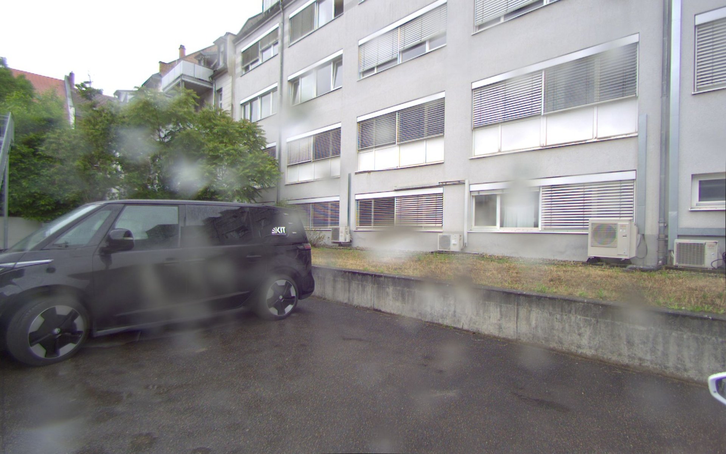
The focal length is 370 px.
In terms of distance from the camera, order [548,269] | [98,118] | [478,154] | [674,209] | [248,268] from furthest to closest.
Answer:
[98,118] > [478,154] > [674,209] > [548,269] > [248,268]

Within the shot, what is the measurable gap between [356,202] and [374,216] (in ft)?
4.02

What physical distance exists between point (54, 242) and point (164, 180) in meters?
13.0

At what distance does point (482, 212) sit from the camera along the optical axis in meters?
13.3

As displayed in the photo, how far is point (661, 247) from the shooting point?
824 centimetres

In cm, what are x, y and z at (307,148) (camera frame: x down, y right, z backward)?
(-372, -276, -1783)

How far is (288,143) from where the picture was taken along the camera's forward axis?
18.9m

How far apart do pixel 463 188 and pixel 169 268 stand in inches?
352

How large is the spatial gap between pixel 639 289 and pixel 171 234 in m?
6.28

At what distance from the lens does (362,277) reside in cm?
720

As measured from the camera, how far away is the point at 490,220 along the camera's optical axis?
43.2 ft

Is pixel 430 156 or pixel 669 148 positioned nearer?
pixel 669 148

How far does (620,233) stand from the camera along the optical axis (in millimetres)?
8436

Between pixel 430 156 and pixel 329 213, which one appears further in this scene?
pixel 329 213

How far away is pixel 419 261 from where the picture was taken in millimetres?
8617

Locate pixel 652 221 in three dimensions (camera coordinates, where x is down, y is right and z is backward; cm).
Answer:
(-18, 642, -835)

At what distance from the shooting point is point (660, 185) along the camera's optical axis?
26.9ft

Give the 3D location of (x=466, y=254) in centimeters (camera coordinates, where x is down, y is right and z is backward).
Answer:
(67, 285, -1053)

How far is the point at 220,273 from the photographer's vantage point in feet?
18.0

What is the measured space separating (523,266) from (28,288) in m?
7.65

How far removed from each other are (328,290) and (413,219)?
615 centimetres

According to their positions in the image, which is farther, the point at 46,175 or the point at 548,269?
the point at 46,175

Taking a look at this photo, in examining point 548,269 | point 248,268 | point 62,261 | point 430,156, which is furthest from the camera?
point 430,156
